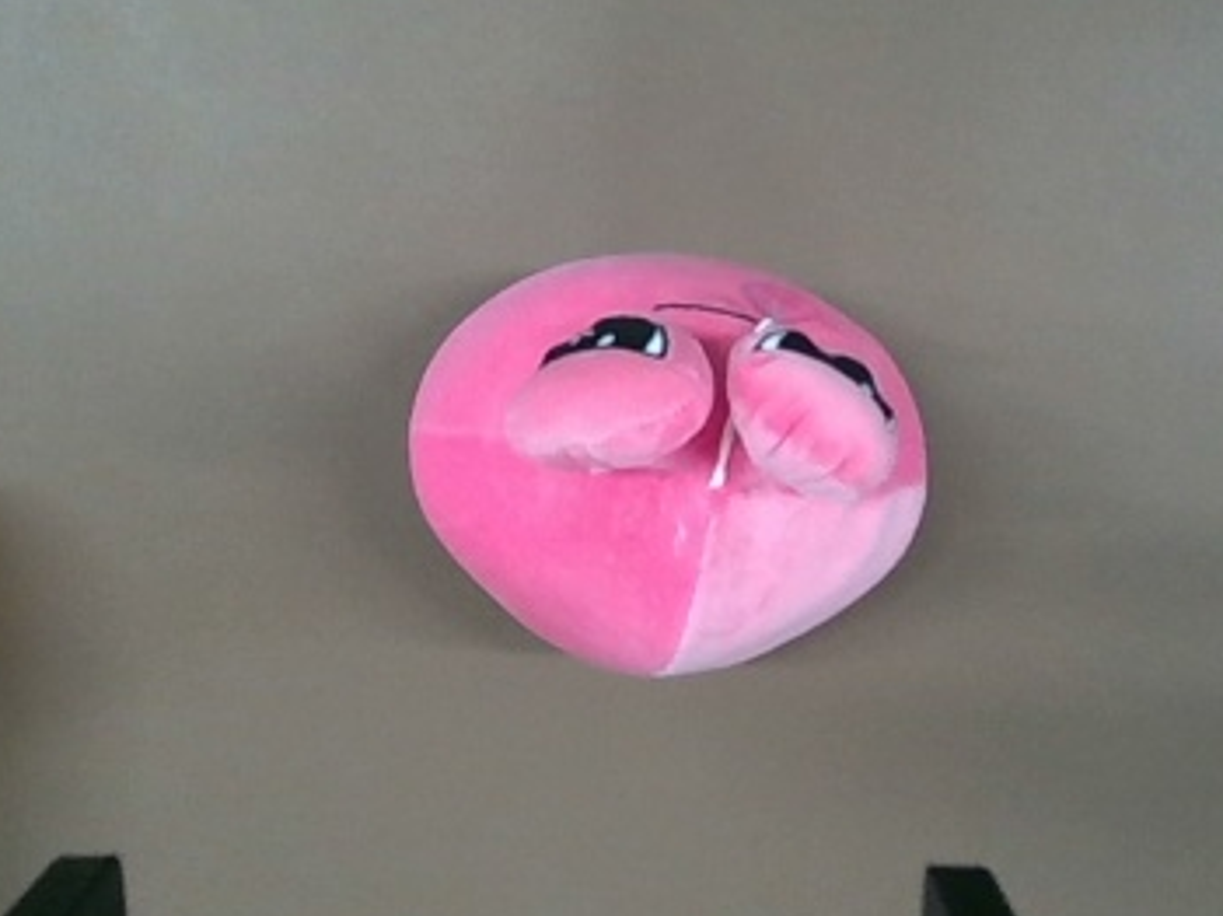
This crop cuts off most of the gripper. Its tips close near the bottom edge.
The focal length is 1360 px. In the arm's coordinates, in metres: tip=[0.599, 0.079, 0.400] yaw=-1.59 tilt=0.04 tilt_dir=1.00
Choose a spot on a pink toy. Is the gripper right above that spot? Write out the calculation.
Pink toy: pixel (763, 480)
Going straight down, the gripper lands at: (614, 523)
Gap right in the image ≈ 0.046 m
Gap up in the image ≈ 0.013 m
Image right, in the arm's axes = (cos(yaw), sin(yaw)) = (cos(-1.59), sin(-1.59)) = (-0.019, -1.000)
Image up, in the arm's axes = (-sin(yaw), cos(yaw)) = (1.000, -0.019)
Move = gap right * image right + gap up * image up = 0.046 * (-0.019, -1.000) + 0.013 * (1.000, -0.019) = (0.012, -0.046) m
Target = tip + move = (0.599, 0.079) + (0.012, -0.046) = (0.611, 0.033) m
Length of the move = sqrt(0.012^2 + (-0.046)^2) = 0.048 m
Lined up (within 0.02 m)? 0.048 >= 0.02, so no
